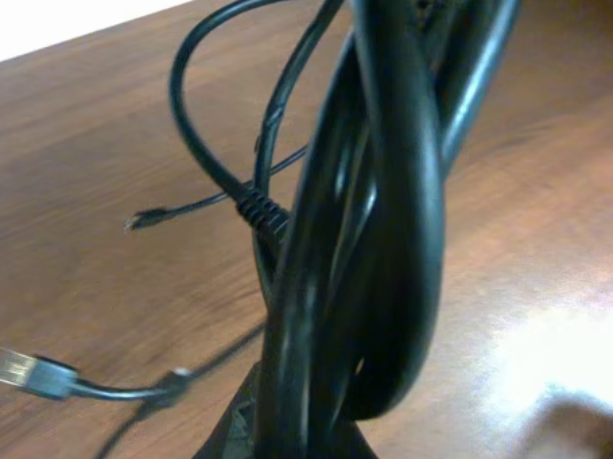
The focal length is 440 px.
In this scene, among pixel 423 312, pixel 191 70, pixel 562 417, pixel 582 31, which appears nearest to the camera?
pixel 423 312

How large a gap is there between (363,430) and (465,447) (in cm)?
9.6

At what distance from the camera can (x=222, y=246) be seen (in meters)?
0.455

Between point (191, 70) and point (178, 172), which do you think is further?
point (191, 70)

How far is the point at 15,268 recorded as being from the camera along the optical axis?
418mm

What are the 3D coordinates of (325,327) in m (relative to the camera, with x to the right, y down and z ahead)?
(0.003, 0.016, 0.073)

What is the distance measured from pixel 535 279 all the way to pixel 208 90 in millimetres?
443

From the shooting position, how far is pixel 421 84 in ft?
0.204

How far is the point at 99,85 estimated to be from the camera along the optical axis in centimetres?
52.7

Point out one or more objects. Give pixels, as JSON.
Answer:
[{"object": "silver-tipped plug", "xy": [18, 372]}, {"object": "bunched cables", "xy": [371, 257]}]

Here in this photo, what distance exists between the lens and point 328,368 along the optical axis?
0.238 ft

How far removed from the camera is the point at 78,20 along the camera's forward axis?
1.782 feet

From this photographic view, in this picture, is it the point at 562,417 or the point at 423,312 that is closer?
the point at 423,312

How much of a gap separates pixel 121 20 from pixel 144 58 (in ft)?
0.244

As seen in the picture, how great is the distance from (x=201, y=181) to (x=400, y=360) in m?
0.439

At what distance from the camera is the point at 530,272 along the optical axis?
1.602ft

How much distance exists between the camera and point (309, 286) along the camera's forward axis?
0.072 metres

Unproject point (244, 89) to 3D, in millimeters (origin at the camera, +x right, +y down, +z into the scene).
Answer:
(-79, -177, 552)
